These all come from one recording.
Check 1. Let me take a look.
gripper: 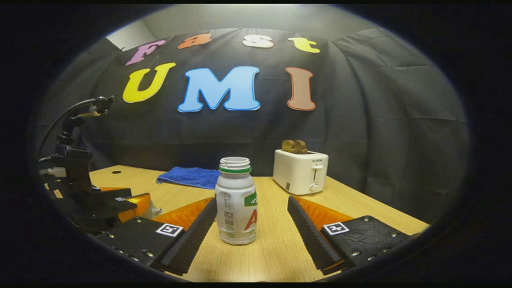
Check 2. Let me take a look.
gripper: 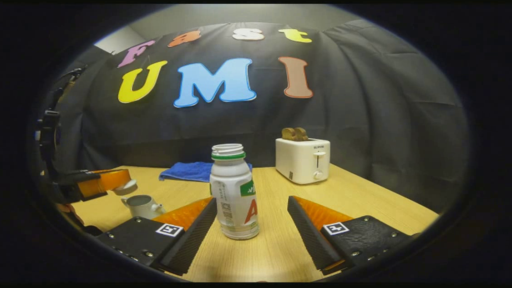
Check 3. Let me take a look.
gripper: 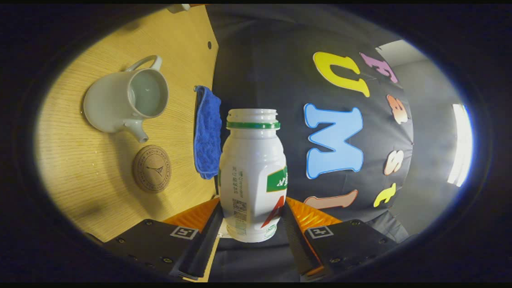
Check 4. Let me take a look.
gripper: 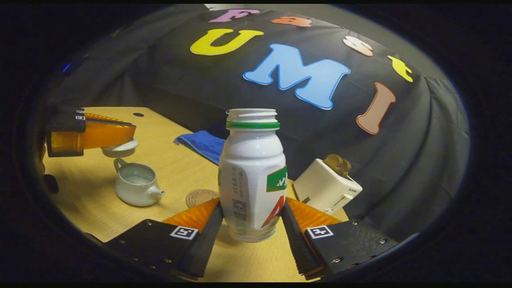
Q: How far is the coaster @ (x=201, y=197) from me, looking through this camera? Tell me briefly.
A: I'd estimate 218 mm.
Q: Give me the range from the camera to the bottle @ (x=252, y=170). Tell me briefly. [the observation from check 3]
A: It's 92 mm away.
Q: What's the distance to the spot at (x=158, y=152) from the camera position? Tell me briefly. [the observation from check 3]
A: Its depth is about 172 mm.
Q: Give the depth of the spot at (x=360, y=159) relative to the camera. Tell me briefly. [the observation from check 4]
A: I'd say 486 mm.
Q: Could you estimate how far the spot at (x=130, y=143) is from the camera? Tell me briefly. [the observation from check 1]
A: Approximately 495 mm.
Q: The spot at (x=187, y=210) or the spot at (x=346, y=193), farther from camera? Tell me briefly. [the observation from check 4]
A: Probably the spot at (x=346, y=193).
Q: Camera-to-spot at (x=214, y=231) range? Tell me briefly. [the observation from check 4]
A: The depth is 95 mm.
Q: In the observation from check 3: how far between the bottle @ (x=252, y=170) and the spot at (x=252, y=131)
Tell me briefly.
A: Around 28 mm, point to point.
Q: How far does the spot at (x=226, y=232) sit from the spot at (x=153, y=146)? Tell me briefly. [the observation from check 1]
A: It's about 602 mm.
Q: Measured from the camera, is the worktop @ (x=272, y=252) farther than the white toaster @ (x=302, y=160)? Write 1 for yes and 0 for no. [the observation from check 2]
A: 0
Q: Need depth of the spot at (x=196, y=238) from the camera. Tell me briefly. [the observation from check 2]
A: Approximately 72 mm.
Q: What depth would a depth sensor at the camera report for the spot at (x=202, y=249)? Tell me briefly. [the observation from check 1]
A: It's 152 mm away.
